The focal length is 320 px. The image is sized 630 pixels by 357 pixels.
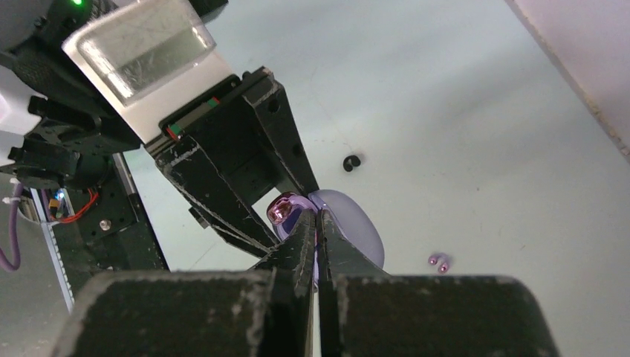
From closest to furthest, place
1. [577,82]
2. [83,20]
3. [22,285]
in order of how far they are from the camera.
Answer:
1. [83,20]
2. [22,285]
3. [577,82]

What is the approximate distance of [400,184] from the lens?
0.483m

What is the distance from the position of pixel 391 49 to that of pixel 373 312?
0.572 m

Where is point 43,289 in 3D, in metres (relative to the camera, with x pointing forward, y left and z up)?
(0.420, 0.364, -0.146)

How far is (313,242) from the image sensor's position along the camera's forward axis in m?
0.105

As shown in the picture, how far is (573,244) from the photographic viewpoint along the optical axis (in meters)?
0.474

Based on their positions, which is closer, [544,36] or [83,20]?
[83,20]

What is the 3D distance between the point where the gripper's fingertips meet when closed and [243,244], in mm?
74

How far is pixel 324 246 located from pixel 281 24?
1.735 feet

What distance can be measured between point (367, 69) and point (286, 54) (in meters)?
0.136

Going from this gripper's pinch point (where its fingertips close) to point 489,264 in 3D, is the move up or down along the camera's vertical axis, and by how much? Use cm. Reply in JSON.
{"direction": "down", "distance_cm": 10.5}

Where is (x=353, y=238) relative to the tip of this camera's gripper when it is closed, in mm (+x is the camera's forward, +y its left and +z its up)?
(28, -20, -15)

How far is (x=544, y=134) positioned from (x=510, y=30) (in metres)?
0.200

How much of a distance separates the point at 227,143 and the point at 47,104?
0.492 feet

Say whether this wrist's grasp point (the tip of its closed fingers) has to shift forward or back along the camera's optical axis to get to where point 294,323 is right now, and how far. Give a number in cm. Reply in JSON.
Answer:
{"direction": "back", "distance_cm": 9.7}

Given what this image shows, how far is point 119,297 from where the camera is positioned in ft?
0.107

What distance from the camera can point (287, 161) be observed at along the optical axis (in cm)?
18.7

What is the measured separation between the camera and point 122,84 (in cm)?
11.5

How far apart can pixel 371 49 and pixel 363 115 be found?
12.3 cm

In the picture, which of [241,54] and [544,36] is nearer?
[241,54]

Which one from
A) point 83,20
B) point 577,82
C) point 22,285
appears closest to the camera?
point 83,20

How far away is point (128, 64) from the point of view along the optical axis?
0.114 metres

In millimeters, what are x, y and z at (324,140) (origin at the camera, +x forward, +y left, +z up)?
(493, -10, 60)

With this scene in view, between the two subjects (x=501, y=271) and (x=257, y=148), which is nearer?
(x=257, y=148)

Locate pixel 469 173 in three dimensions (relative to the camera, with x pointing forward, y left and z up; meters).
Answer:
(0.493, -0.236, 0.010)

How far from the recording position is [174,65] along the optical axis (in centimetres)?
12.4

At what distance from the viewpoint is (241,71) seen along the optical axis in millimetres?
515
